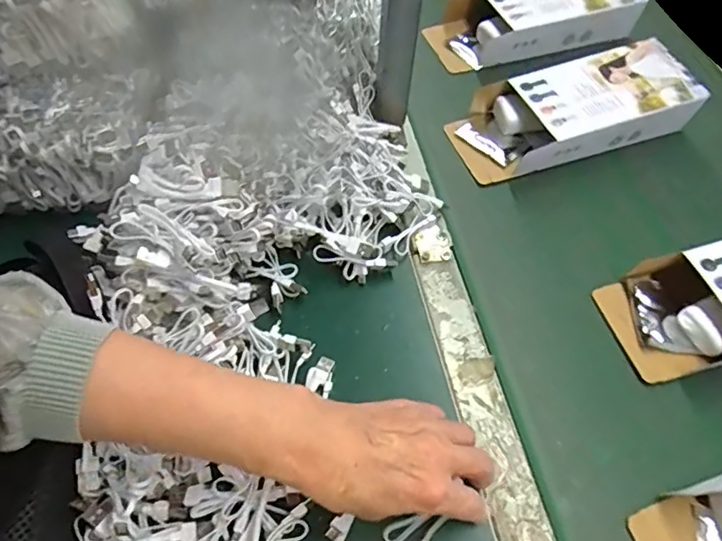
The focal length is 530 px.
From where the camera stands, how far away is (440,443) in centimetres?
32.1

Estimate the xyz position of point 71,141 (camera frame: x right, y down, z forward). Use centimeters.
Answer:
(-24.2, -10.8, 44.6)

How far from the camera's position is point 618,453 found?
1.326ft

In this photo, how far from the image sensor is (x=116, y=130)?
17.95 inches

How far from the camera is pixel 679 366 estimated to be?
0.43m

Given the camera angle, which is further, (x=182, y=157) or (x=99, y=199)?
(x=99, y=199)

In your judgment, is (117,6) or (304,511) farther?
(117,6)

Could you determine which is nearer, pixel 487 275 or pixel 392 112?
pixel 487 275

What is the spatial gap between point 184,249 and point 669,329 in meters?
0.41

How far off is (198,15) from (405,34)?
20.0 cm

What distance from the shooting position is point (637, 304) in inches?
18.26

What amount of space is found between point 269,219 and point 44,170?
20.3 cm

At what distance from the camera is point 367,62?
1.811 ft

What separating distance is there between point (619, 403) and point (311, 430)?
273 millimetres

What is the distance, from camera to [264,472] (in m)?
0.29

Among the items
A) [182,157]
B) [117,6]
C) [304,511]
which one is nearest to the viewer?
[304,511]

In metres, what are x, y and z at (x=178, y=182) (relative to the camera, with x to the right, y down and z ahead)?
(-0.137, -0.066, 0.398)

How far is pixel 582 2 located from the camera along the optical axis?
0.62 metres

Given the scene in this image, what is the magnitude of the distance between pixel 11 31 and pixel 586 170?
52.9 centimetres

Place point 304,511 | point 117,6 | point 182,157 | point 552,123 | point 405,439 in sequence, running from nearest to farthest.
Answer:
1. point 405,439
2. point 304,511
3. point 182,157
4. point 117,6
5. point 552,123

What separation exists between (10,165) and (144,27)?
0.548 ft

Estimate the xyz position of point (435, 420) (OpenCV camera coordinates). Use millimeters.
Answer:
(48, 97, 337)

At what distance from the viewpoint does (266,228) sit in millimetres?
426
